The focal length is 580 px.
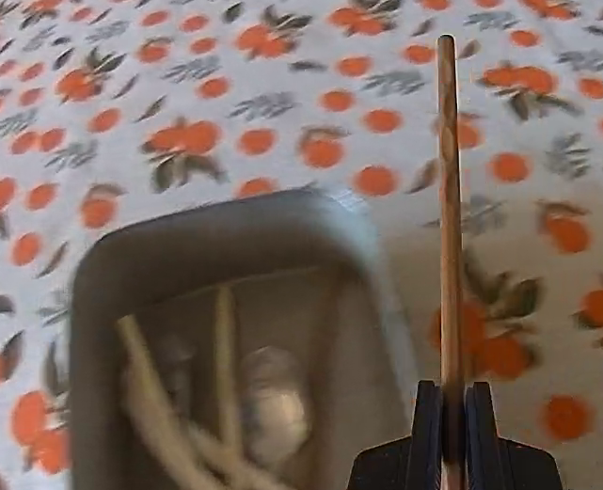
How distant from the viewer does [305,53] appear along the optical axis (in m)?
0.369

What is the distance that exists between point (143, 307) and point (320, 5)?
0.260 m

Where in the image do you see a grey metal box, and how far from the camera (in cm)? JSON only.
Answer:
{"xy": [230, 219], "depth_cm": 23.7}

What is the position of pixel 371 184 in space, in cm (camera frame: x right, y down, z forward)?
(3.5, -3.1, 29.5)

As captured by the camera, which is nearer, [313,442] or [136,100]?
[313,442]

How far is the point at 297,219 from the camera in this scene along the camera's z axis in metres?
0.238

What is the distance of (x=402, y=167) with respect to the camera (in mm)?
299

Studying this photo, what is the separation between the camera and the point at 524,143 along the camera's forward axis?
0.972ft

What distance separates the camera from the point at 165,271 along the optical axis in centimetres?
25.3

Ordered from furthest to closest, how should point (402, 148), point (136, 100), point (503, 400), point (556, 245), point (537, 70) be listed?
point (136, 100)
point (537, 70)
point (402, 148)
point (556, 245)
point (503, 400)

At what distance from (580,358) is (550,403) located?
0.026 meters

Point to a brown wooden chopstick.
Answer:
[449, 219]

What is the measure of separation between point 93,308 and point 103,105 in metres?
0.192

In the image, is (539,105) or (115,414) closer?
(115,414)

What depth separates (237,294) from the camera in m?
0.266

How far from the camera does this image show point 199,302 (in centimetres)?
26.7

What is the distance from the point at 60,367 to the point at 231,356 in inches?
3.61

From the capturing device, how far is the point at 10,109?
39.4cm

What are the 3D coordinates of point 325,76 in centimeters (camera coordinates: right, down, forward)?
(1.2, -10.4, 35.1)
